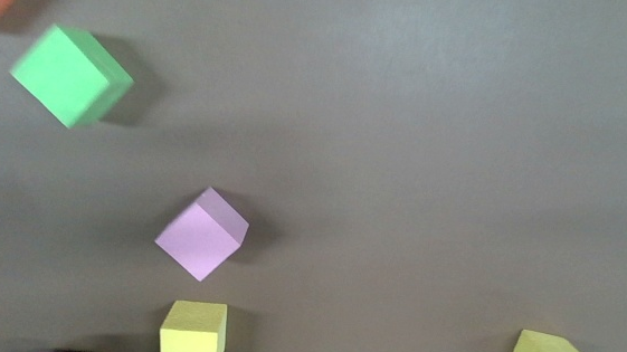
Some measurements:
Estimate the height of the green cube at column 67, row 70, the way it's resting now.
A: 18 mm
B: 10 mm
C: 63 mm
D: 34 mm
C
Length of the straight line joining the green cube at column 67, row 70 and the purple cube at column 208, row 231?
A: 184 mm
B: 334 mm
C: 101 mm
A
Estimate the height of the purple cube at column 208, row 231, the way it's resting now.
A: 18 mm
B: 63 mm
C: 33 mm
B
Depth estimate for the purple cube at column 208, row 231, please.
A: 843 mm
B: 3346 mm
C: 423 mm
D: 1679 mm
C
